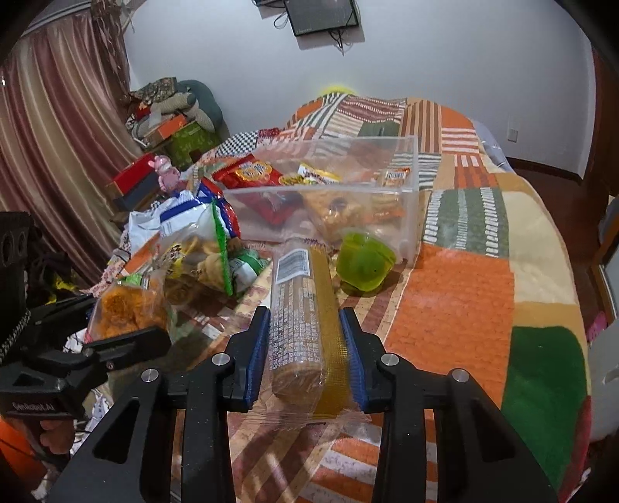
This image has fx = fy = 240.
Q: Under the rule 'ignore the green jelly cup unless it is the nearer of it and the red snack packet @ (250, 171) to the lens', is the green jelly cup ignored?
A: No
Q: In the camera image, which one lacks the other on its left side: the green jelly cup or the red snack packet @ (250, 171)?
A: The red snack packet
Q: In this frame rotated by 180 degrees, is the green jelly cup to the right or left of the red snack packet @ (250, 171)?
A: Left
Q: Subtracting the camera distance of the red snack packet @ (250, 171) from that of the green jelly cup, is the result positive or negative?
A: Negative
